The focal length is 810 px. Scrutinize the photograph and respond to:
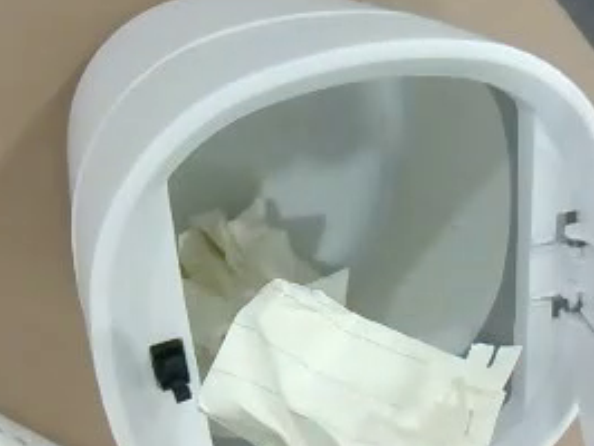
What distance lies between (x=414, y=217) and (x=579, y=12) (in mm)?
1230

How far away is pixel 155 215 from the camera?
16.4 cm

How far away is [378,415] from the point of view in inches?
4.35

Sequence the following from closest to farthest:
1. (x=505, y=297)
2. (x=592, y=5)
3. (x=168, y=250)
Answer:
(x=168, y=250)
(x=505, y=297)
(x=592, y=5)

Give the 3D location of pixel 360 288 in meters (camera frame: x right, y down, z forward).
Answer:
(0.024, 0.025, 0.312)

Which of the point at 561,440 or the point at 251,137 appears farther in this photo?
the point at 561,440

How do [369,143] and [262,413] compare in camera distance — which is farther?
[369,143]

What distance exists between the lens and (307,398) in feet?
0.37

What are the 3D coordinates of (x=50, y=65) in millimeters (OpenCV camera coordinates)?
(-86, -55, 271)

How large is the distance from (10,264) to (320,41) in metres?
0.18

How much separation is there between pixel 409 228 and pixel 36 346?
0.15m

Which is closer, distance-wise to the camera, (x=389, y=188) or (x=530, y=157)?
(x=530, y=157)

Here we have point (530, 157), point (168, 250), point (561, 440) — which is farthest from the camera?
point (561, 440)

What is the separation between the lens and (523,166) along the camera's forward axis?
199 mm

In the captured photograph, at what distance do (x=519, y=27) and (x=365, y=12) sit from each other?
0.16 meters

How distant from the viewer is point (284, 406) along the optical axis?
11.2 cm

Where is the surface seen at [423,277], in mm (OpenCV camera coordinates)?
(45, 20, 289)

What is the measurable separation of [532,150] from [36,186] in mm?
179

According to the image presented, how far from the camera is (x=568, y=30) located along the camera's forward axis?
326mm

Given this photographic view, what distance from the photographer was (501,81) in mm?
176

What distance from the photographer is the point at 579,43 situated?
12.96 inches

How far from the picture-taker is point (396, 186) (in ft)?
0.96
